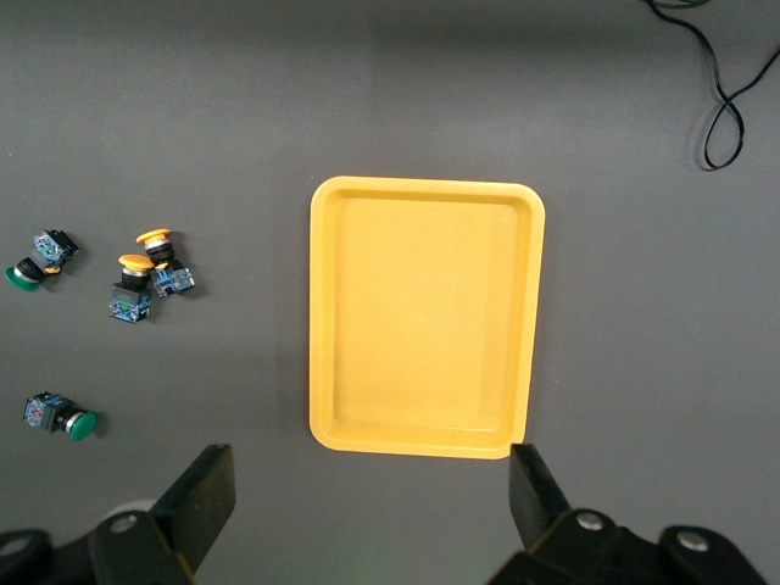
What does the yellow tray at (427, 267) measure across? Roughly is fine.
10 in
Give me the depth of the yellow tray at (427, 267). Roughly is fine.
23 in
